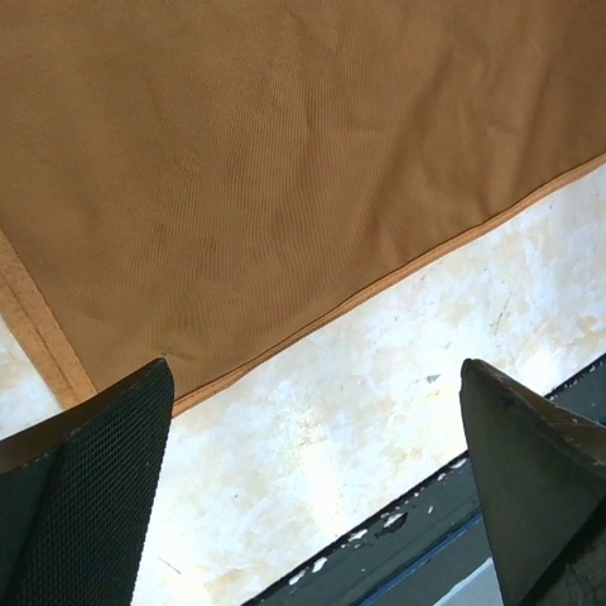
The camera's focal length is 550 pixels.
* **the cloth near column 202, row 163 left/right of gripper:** Left
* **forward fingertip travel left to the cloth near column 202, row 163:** 11.6 cm
